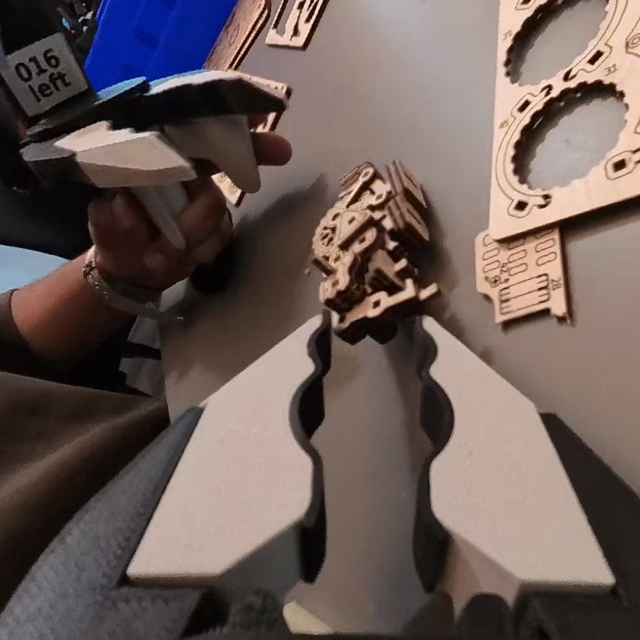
(1) which of pixel [64, 465] and the model at [371, 244] does the camera see from farther away
Solution: That's pixel [64, 465].
(2) Which has the larger depth value, pixel [140, 401] or pixel [353, 272]?
Solution: I'd go with pixel [140, 401].
(3) Is it pixel [402, 308] or pixel [114, 11] that's farther from the camera?
Solution: pixel [114, 11]
(4) whether pixel [344, 414] is farther from the viewer than pixel [239, 62]
Solution: No
(5) What distance is there between pixel [114, 11] and the model at [371, 244]?
Solution: Just about 48.9 cm.
